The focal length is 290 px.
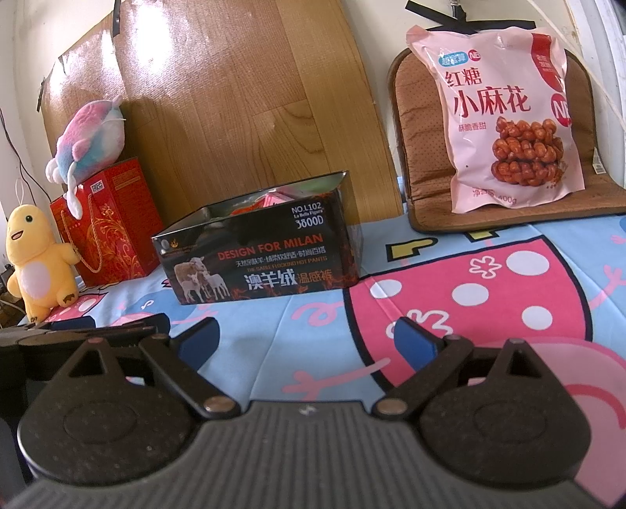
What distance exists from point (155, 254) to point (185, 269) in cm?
23.6

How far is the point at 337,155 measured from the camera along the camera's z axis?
0.404 meters

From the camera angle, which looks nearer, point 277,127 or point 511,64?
point 511,64

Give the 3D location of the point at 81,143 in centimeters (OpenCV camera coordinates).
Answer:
(-33.9, -16.4, 32.3)

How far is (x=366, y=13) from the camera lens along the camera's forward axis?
0.973ft

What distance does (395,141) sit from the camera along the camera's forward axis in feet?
1.233

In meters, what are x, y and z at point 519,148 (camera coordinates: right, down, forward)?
(0.235, -0.113, 0.241)

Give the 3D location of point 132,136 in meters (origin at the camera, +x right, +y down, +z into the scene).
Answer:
(-0.322, -0.214, 0.444)

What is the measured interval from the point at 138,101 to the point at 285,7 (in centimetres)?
30.2

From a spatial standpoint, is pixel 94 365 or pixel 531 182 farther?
pixel 531 182

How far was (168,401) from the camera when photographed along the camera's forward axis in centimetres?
5.5

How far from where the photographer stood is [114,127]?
375mm

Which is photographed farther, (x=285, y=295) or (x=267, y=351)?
(x=285, y=295)

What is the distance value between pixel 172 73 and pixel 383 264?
432 mm

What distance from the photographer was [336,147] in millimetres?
397

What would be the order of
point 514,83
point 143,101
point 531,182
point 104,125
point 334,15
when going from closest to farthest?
point 514,83 < point 531,182 < point 334,15 < point 104,125 < point 143,101

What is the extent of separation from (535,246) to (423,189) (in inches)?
7.81

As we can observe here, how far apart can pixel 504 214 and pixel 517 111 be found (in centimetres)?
11.8

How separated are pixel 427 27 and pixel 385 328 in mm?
395

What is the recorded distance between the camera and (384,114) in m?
0.364

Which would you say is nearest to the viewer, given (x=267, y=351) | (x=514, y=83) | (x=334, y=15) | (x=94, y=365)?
(x=94, y=365)

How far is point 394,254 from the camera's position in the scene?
27.2cm

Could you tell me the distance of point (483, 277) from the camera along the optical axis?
0.194 meters
